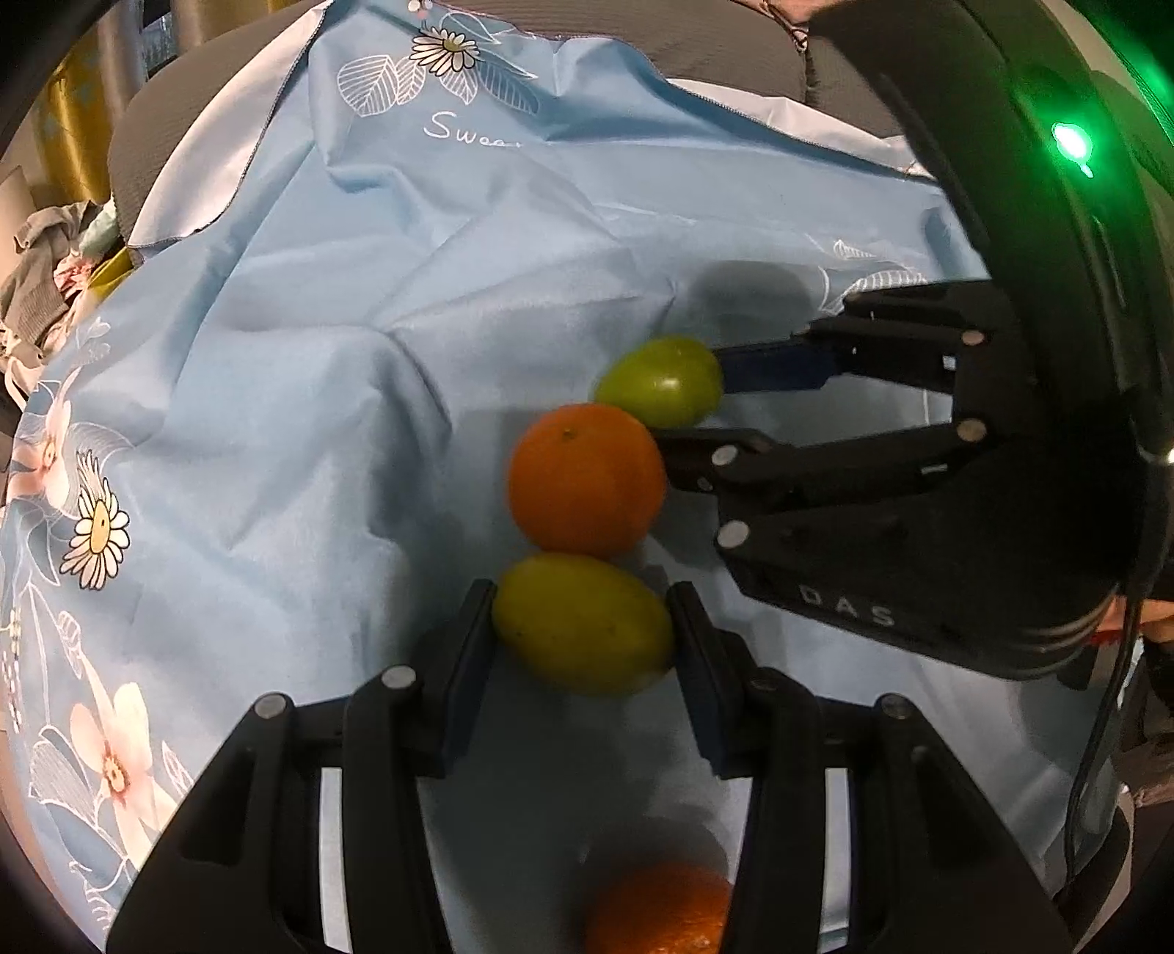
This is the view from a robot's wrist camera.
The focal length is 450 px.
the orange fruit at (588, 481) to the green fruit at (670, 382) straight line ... 5.0cm
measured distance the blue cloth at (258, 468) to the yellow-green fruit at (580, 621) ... 11.7cm
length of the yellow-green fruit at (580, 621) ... 4.3cm
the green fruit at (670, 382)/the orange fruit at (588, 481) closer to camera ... the orange fruit
